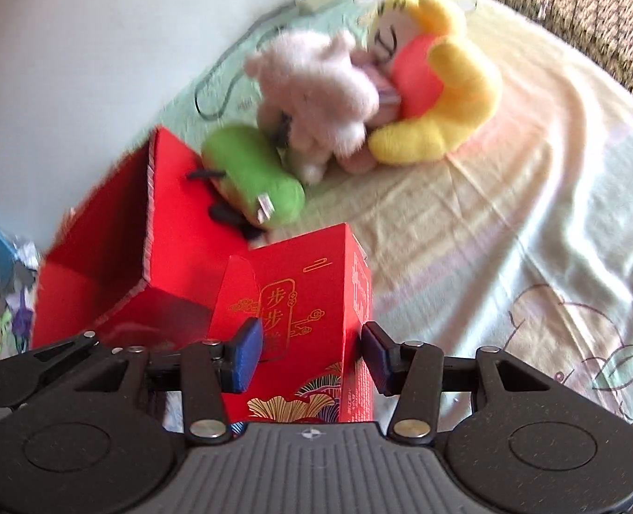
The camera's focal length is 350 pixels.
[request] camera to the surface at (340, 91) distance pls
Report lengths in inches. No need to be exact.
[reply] Roughly 9 inches from the viewpoint.
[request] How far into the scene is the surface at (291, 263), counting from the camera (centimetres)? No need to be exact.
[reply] It's about 16 centimetres away.
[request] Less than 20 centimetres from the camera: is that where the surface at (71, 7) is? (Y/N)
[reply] N
